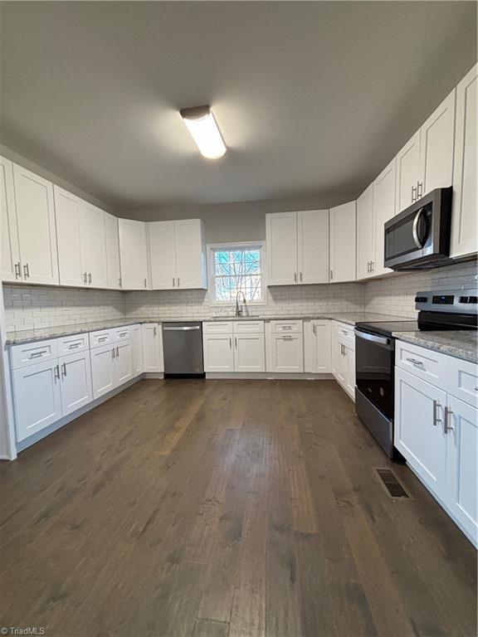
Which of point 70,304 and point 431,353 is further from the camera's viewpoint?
point 70,304

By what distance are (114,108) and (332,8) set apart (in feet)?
5.27

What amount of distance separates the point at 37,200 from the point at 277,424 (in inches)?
125

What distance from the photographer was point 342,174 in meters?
3.45

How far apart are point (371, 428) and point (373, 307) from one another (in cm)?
218

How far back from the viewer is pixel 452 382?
1291mm

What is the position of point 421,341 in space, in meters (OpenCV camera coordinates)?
(1.02, 0.13, 1.51)

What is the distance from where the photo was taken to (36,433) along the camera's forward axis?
7.76 ft

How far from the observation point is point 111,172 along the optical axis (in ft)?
10.7

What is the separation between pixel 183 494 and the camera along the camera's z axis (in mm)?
1681

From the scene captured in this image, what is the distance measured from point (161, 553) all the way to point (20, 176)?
3098 millimetres

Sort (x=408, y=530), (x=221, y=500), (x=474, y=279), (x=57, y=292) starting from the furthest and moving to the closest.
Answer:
1. (x=57, y=292)
2. (x=474, y=279)
3. (x=221, y=500)
4. (x=408, y=530)

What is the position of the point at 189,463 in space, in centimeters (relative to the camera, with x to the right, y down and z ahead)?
(-37, 107, 201)

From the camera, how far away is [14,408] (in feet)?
7.02

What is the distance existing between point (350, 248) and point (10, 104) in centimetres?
373

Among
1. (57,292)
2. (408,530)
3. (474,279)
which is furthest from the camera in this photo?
(57,292)

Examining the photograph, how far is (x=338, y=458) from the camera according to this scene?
201 centimetres

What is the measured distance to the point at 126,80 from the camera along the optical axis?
1848 mm

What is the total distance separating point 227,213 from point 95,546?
4268 millimetres

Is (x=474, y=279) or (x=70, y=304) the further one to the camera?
(x=70, y=304)

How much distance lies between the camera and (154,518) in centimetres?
150

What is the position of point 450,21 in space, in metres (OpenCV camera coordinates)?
(1.17, -1.65, 1.51)
